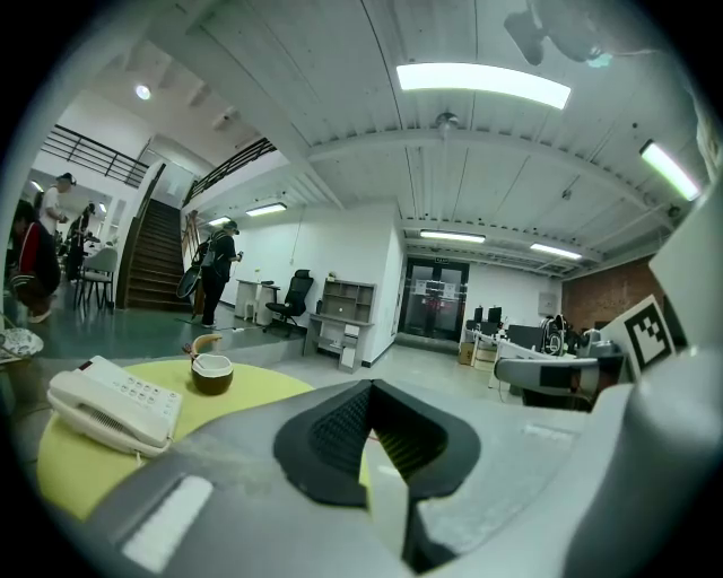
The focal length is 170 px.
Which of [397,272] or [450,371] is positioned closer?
[450,371]

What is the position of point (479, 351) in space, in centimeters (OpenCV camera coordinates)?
(224.7, 119.4, 292.3)

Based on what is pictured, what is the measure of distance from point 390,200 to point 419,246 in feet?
6.684

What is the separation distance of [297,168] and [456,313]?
184.04 inches

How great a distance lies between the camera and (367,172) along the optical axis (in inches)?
83.55

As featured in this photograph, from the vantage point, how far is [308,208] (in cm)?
314.2

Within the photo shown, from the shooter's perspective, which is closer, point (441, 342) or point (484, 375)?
point (484, 375)

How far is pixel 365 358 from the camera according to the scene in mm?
2487

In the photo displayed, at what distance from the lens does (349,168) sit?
208.6 centimetres

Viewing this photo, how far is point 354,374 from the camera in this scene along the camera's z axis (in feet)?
7.125

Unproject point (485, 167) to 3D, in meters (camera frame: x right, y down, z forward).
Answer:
(1.443, -1.518, 1.543)

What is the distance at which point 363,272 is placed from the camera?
266.2cm

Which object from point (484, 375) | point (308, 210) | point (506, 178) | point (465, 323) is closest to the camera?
point (506, 178)

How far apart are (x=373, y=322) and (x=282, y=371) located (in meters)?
1.408

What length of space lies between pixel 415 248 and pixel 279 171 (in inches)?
142.99

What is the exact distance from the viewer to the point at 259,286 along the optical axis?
3.000 metres

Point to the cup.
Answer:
[210, 374]

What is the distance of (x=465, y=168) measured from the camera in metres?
1.668
